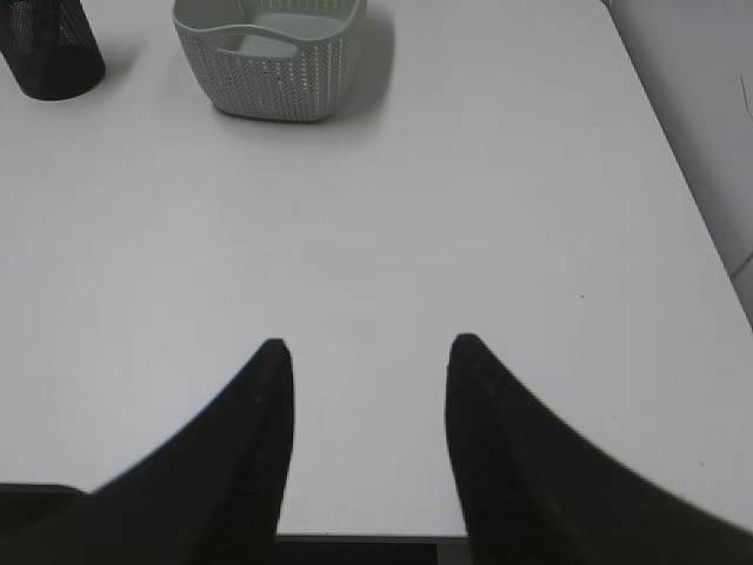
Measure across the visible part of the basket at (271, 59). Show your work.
Physical size ≈ 13.5 cm
Edges: (188, 60), (355, 60)
Size in pixels = 355 - 188 = 167 px
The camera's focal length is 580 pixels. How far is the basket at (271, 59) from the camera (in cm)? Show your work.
Distance from the camera = focal length × physical size / size in pixels = 580 × 13.5 / 167 = 46.9 cm
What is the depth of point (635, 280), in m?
0.418
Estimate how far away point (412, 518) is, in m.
0.317
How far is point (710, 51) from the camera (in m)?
0.495
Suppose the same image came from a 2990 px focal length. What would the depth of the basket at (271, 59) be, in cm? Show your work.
Distance from the camera = focal length × physical size / size in pixels = 2990 × 13.5 / 167 = 241.7 cm
